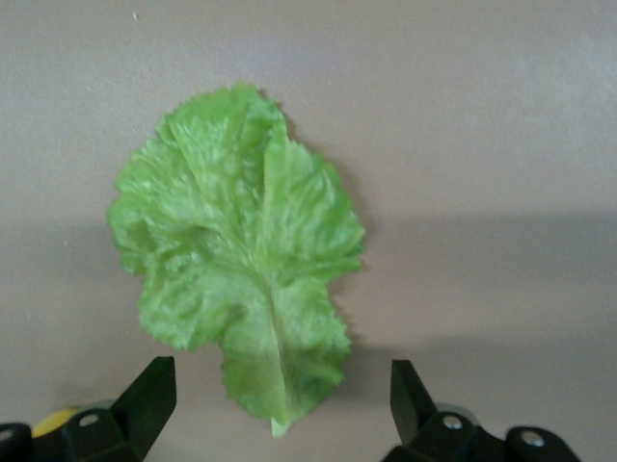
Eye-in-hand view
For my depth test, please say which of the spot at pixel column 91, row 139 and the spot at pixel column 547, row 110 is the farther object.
The spot at pixel column 91, row 139
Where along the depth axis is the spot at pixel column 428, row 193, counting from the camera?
17.2 cm
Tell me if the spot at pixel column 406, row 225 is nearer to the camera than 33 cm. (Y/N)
Y
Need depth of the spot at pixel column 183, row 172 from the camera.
17.8 cm
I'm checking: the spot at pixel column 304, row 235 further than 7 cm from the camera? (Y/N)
Y
